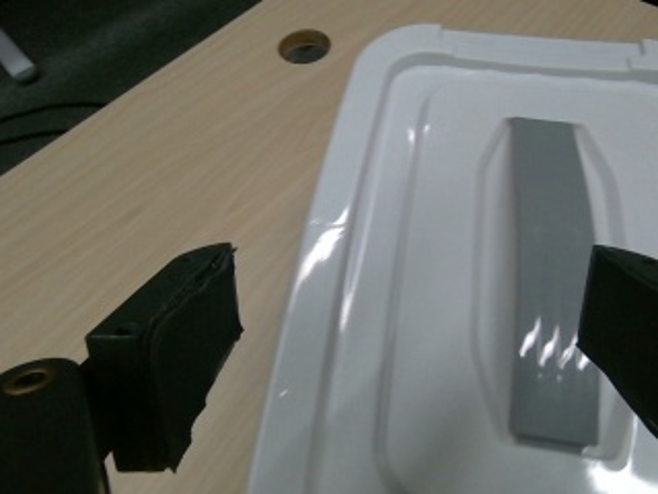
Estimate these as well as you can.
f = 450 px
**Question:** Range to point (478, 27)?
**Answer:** 0.416 m or so.

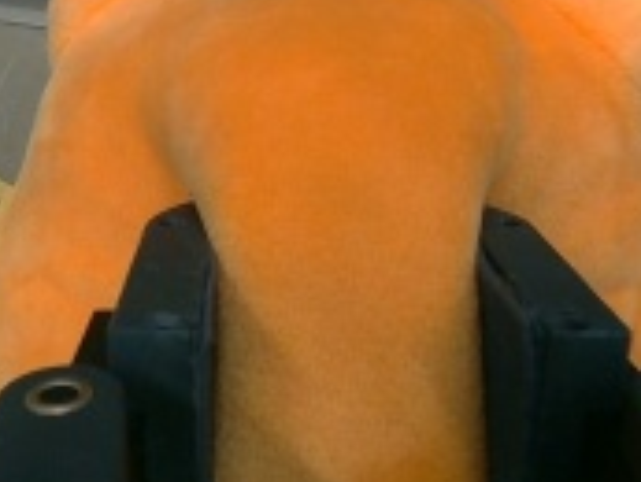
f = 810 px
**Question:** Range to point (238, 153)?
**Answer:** 0.090 m or so.

